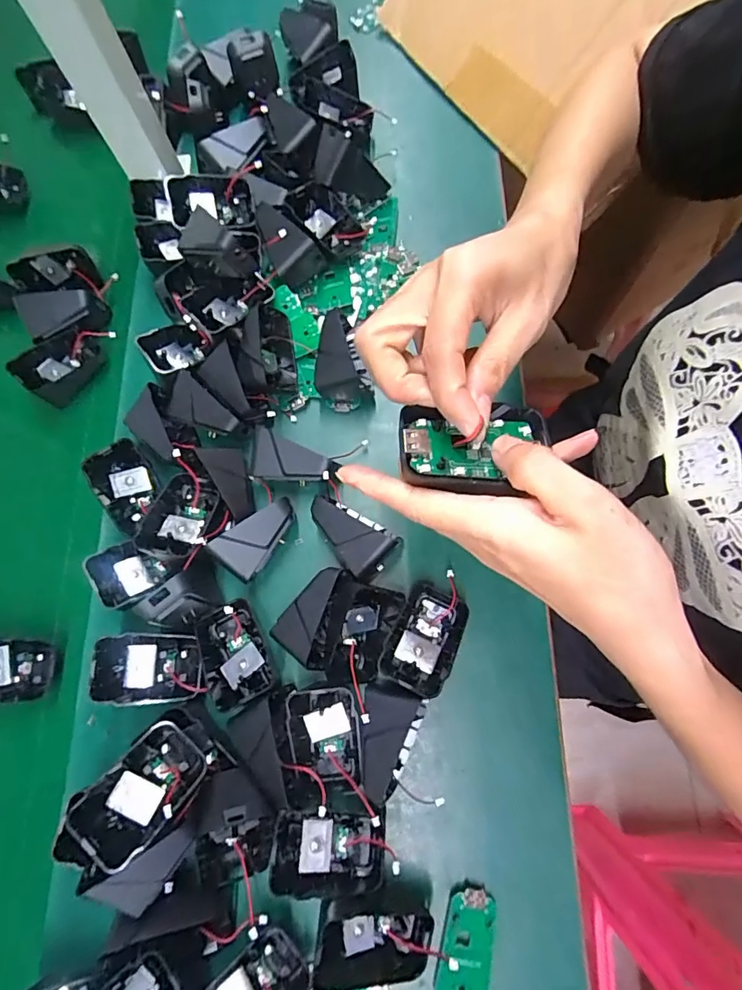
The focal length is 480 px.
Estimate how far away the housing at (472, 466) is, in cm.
22.1
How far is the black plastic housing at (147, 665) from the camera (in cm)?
33.1
